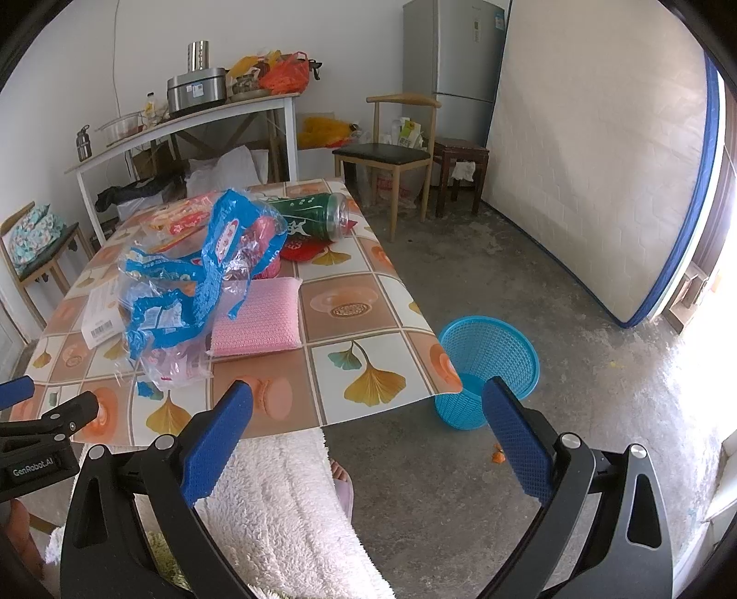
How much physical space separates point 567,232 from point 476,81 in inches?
49.32

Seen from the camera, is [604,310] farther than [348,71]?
No

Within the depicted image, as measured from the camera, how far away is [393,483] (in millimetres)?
565

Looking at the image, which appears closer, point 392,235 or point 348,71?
point 392,235

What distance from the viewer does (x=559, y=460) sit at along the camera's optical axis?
57 mm

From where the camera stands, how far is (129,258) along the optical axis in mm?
222

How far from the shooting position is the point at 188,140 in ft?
4.890

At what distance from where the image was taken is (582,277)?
110.9cm

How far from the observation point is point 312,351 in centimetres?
25.2

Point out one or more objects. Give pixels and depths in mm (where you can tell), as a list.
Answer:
- green can (318, 216): 355 mm
- concrete floor (529, 286): 1111 mm
- table (368, 317): 288 mm
- blue mesh basket (488, 363)

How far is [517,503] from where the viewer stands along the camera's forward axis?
1.602 feet

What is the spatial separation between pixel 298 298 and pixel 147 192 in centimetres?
133.3

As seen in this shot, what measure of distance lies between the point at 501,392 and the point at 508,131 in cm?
193.5

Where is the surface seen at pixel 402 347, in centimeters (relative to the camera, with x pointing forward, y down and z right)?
(26.1, 4.0, 3.5)

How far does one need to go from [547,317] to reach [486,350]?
0.496 metres

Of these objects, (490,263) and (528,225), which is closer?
(490,263)

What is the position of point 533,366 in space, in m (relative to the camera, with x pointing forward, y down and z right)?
(0.554, 0.141, 0.384)

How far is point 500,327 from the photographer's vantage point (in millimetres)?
651
